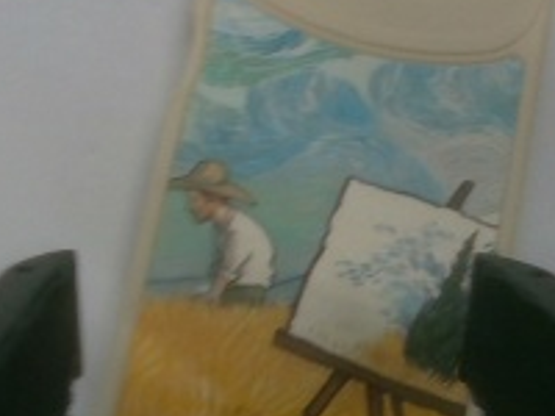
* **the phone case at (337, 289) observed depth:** 0.128 metres
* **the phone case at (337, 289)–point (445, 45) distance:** 0.063 metres
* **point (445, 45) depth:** 0.146 metres
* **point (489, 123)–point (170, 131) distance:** 0.072 metres
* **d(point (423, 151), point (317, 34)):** 0.036 metres
